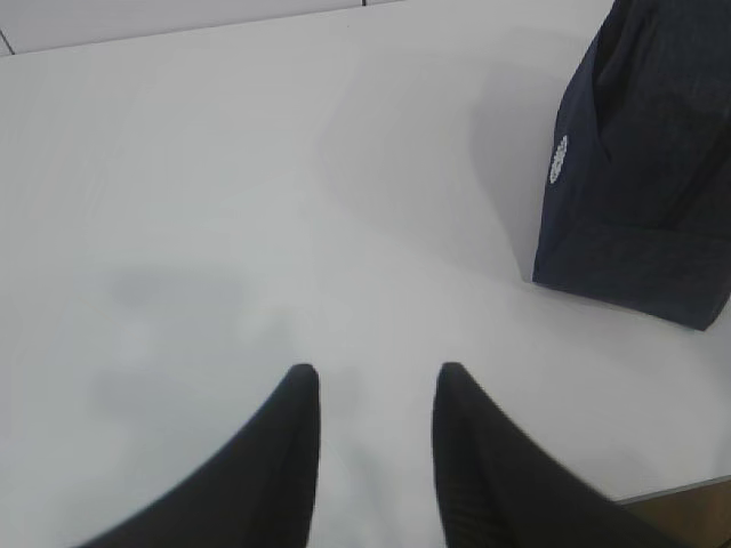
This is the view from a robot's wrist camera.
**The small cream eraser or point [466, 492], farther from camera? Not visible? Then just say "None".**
None

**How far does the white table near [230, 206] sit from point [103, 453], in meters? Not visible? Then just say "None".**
0.213 m

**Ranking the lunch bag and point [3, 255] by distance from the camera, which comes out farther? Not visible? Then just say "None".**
point [3, 255]

